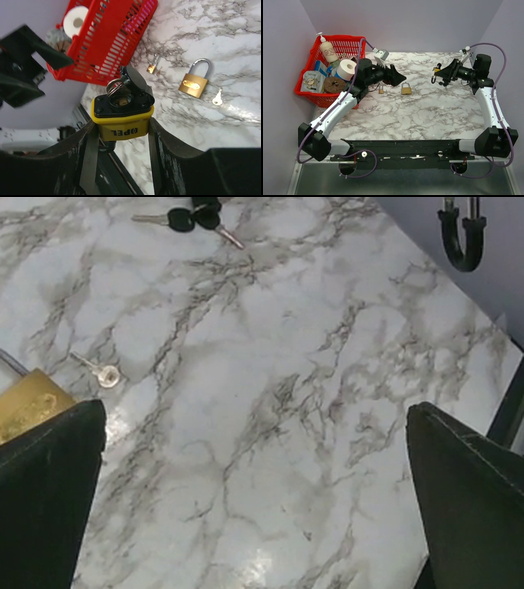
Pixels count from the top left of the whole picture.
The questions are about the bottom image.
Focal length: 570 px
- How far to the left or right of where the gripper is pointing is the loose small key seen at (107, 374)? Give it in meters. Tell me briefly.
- About 0.134 m left, I think.
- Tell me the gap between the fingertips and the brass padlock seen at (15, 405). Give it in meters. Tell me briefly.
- 0.312 m.
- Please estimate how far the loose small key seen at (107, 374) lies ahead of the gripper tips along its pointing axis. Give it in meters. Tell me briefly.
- 0.198 m forward.
